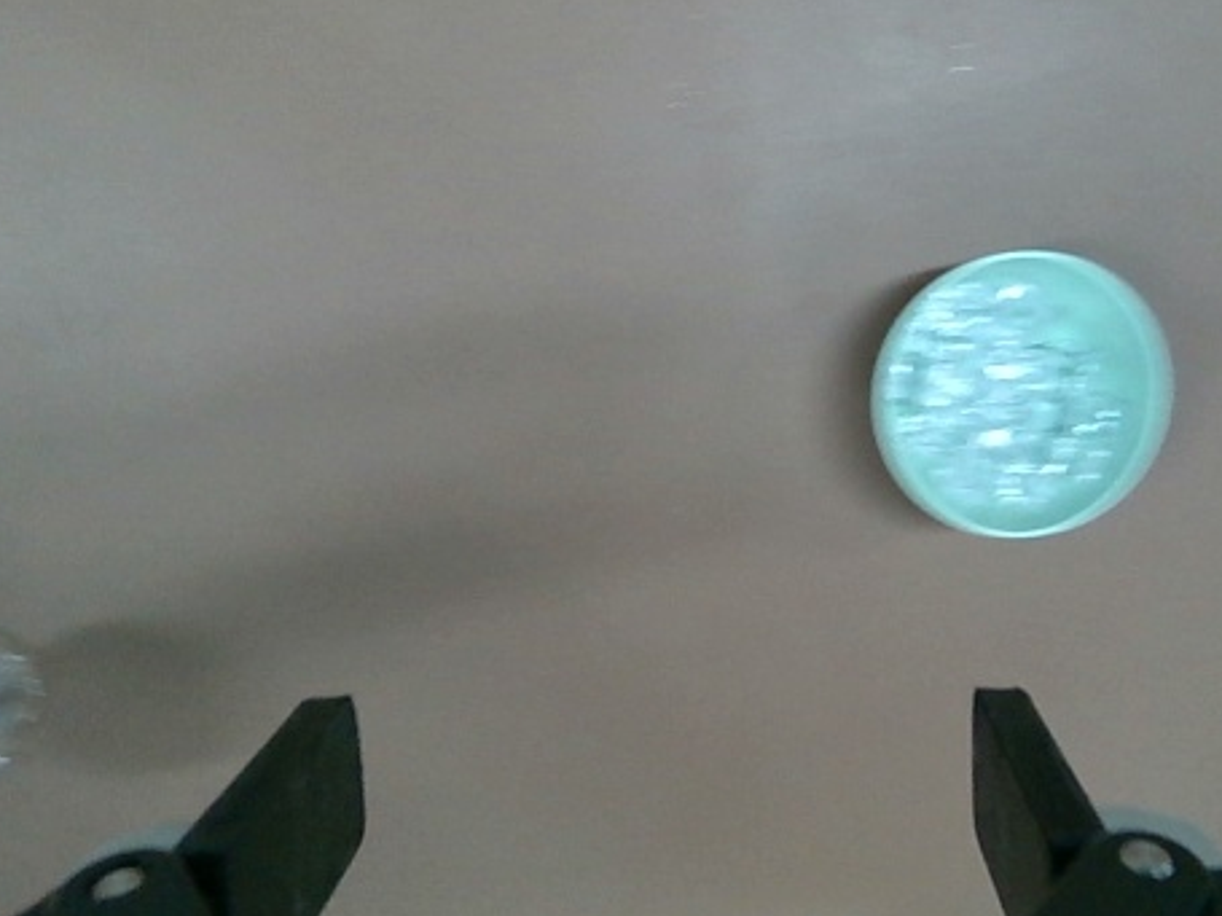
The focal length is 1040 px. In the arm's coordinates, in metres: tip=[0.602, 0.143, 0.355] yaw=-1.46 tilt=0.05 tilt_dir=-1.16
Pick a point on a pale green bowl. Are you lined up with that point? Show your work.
Pale green bowl: at (1027, 366)
Spot straight below the gripper: (676, 378)
Gap right in the picture ≈ 0.173 m
Gap up in the picture ≈ 0.004 m
Picture right, in the arm's axes = (cos(yaw), sin(yaw)) = (cos(-1.46), sin(-1.46)) = (0.111, -0.994)
Picture up, in the arm's axes = (-sin(yaw), cos(yaw)) = (0.994, 0.111)
Move = gap right × picture right + gap up × picture up = 0.173 × (0.111, -0.994) + 0.004 × (0.994, 0.111) = (0.023, -0.172) m
New position = tip + move = (0.602, 0.143) + (0.023, -0.172) = (0.625, -0.029) m
Length of the move = √(0.023² + (-0.172)²) = 0.174 m
Lined up (within 0.02 m)? 0.174 ≥ 0.02, so no
